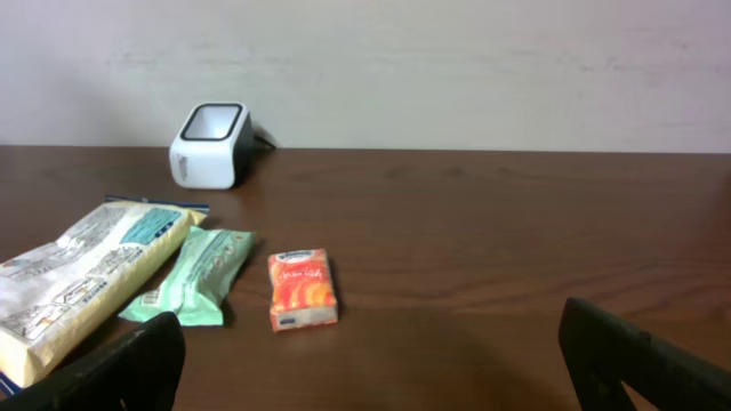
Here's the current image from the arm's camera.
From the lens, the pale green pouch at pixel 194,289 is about 29.2 cm away.
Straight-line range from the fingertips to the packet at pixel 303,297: 20.5 cm.
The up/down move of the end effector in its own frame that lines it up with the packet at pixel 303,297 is 11.6 cm down.
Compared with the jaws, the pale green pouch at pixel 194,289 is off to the left.
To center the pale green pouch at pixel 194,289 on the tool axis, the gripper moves 13.3 cm to the left and 11.2 cm down.
